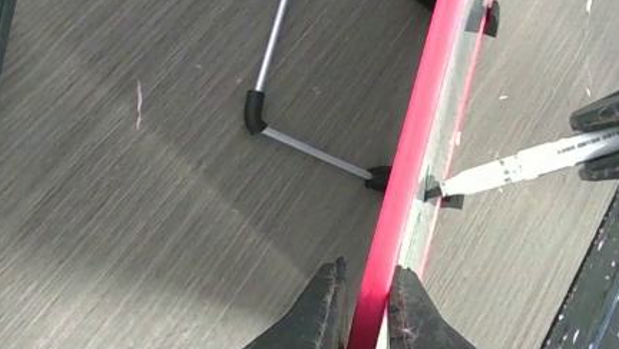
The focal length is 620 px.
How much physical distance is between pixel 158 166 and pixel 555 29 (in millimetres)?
382

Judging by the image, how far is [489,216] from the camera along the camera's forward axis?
1.599ft

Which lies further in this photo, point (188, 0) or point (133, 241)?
point (188, 0)

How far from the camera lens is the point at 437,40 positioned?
135 mm

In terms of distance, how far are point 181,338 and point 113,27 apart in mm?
171

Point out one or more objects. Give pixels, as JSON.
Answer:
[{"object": "wire stand", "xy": [282, 7]}]

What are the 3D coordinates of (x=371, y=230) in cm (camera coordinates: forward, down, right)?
(42.3, 3.9, 4.4)

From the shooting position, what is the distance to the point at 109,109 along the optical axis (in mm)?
336

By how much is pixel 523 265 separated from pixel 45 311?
0.37 m

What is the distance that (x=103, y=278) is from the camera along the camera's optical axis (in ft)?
1.08

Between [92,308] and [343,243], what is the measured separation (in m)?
0.16

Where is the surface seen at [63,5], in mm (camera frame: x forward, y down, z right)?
(328, -85, -122)

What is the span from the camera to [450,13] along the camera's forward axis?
0.14 meters

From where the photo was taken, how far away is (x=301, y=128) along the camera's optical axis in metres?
0.40

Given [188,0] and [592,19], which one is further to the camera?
[592,19]

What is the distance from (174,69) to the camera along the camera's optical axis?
35.6 cm

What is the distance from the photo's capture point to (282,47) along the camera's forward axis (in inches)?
15.50
